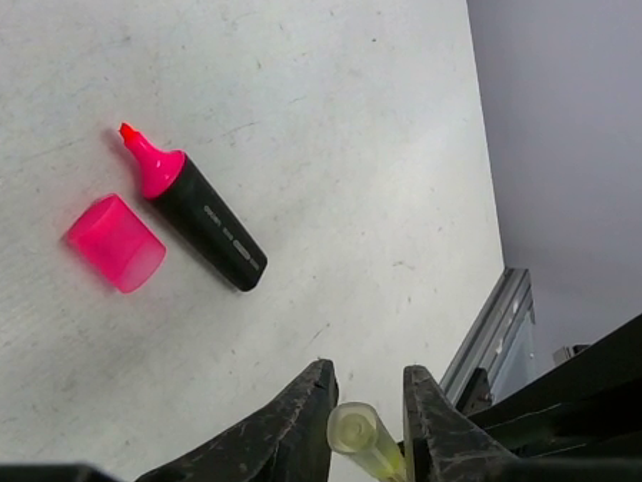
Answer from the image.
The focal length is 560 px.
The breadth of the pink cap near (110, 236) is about 3 cm.
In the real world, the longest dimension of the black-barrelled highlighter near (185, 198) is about 10 cm.
